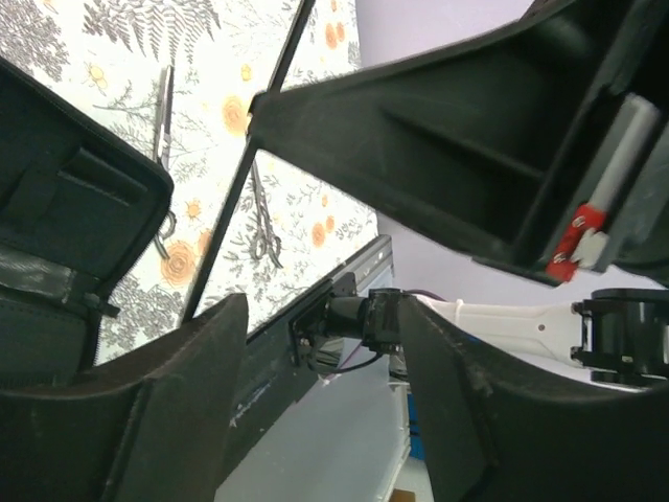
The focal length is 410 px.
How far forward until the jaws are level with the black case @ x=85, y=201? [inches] Something like 4.6 inches.
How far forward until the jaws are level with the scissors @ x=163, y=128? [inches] Something like 8.8 inches.
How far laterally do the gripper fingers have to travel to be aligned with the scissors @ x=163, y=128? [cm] My estimate is 14.0 centimetres left.
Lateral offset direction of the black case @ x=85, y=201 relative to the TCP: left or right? Left, that's it.
